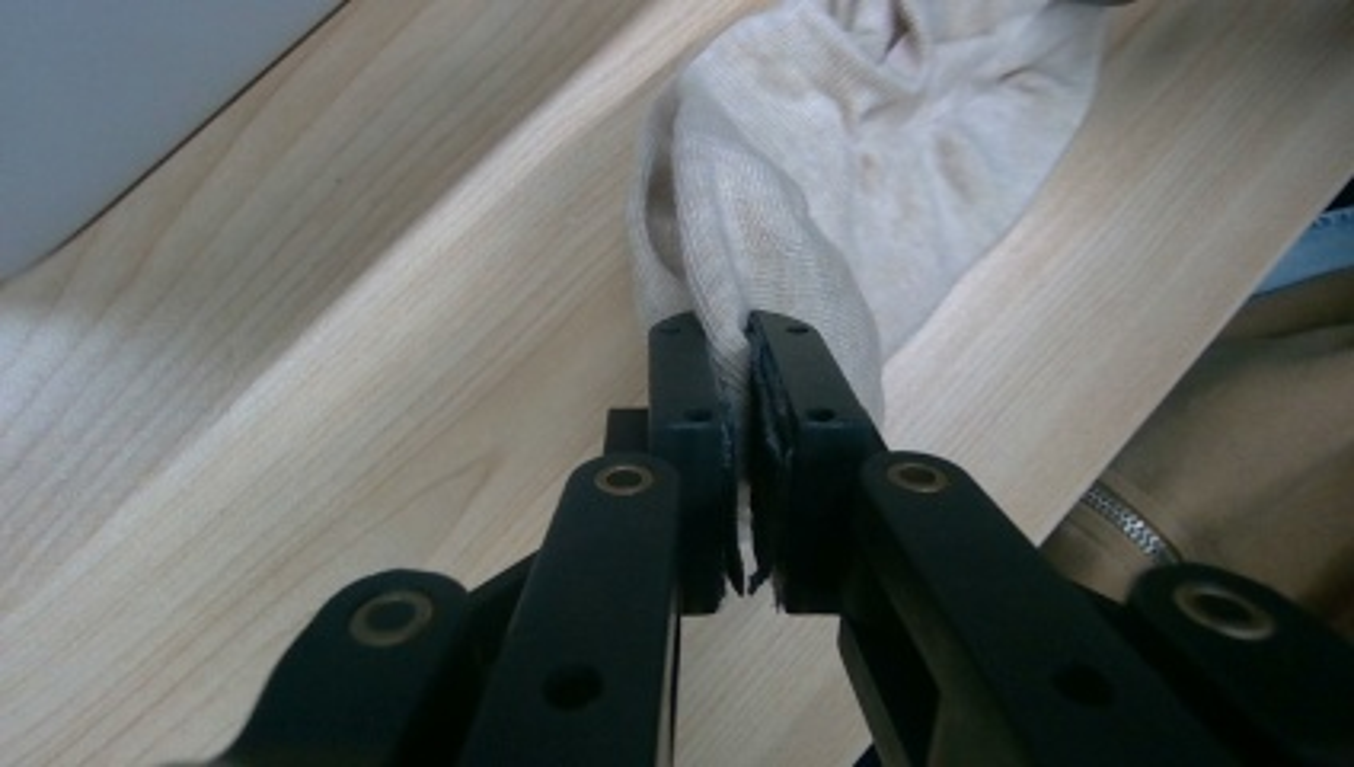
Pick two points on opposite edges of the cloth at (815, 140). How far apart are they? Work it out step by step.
Real size: about 9.0 cm
Endpoints: (694, 58), (983, 253)
Size in the image = sqrt((983 - 694)^2 + (253 - 58)^2) = 349 px
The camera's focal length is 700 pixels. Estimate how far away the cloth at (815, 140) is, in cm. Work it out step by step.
Distance from the camera = focal length * real size / size in the image = 700 * 9.0 / 349 = 18.1 cm
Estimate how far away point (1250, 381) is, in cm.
23.9
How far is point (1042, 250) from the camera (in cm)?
19.2
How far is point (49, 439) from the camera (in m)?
0.145
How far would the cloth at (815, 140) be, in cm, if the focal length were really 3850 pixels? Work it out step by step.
Distance from the camera = focal length * real size / size in the image = 3850 * 9.0 / 349 = 99.3 cm
